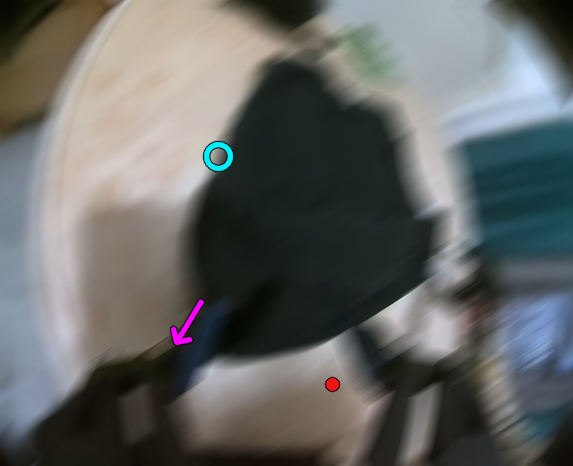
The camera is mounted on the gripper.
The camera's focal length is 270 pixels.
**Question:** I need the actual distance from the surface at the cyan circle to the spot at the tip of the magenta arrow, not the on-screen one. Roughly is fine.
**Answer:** approximately 177 mm

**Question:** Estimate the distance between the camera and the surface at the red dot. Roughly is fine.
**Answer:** approximately 258 mm

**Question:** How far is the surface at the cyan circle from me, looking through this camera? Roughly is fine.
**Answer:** approximately 216 mm

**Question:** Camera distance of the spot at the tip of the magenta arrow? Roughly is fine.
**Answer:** approximately 78 mm

